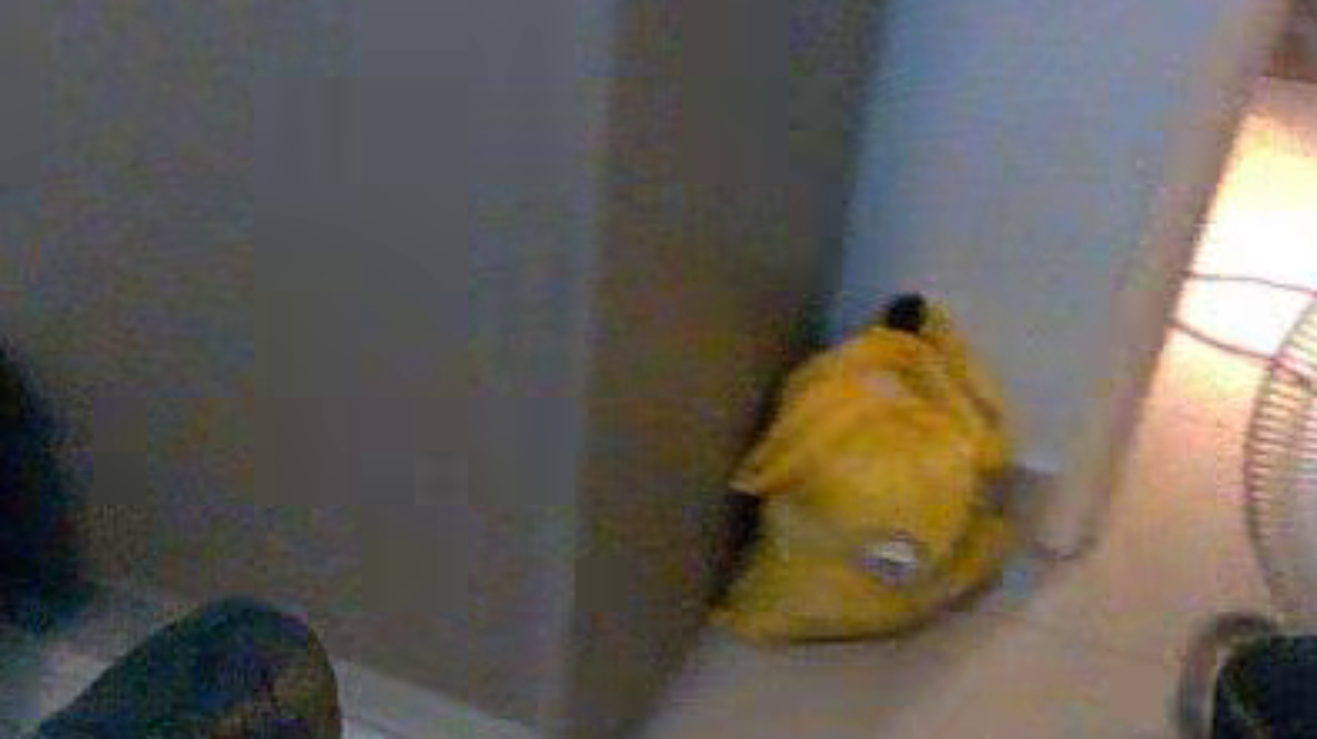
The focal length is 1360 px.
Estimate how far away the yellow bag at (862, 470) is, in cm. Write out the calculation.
Actual size ≈ 25.0 cm
Opposite edges: (862, 332), (862, 633)
Apparent size = 633 - 332 = 301 px
Depth = focal length · actual size / apparent size = 1360 · 25.0 / 301 = 113.0 cm
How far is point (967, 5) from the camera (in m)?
1.05
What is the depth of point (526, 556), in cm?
92.6
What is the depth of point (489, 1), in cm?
70.6
